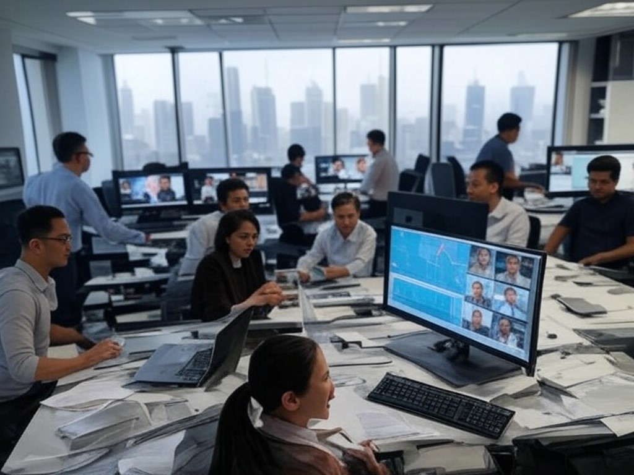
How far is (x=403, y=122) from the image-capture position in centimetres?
833

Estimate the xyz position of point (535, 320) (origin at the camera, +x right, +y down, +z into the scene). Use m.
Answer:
(0.64, 0.25, 1.62)

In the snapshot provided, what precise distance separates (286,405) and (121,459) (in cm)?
48

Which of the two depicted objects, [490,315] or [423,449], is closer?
[423,449]

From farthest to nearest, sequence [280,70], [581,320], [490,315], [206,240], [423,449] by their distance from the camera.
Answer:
[280,70]
[206,240]
[581,320]
[490,315]
[423,449]

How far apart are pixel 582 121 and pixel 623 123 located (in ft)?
4.14

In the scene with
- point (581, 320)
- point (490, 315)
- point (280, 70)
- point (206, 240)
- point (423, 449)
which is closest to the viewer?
point (423, 449)

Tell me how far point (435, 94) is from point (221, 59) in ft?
10.4

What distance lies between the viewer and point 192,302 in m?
2.54

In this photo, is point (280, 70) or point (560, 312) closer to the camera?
point (560, 312)

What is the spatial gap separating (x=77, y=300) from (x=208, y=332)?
2240mm

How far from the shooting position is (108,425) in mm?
1545

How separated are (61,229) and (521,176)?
5697mm

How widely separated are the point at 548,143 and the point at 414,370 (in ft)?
24.3

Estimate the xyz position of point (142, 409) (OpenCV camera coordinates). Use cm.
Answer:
(-51, 51, 162)

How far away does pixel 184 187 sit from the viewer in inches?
203

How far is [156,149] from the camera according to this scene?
27.5ft

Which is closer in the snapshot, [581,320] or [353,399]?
[353,399]

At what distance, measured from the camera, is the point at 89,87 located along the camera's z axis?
7.40 metres

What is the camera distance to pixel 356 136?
832 centimetres

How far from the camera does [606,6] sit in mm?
4977

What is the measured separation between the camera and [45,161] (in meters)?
7.12

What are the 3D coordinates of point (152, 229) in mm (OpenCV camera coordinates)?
(-1426, -72, 4777)
